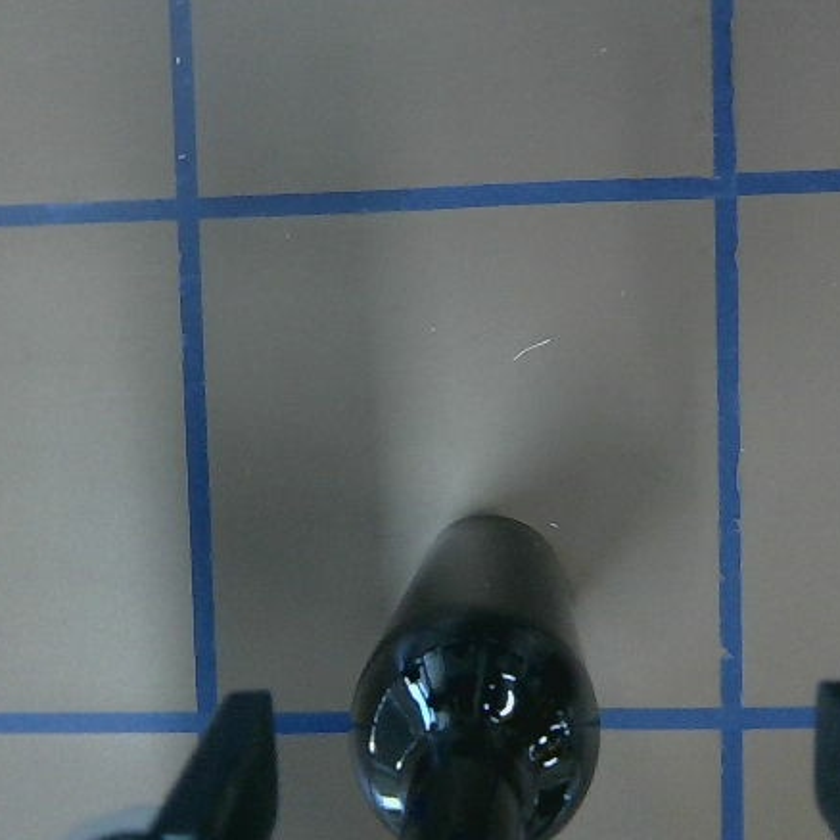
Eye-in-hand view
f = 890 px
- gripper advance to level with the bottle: 7.0 centimeters.
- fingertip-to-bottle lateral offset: Left 1.2 centimeters.
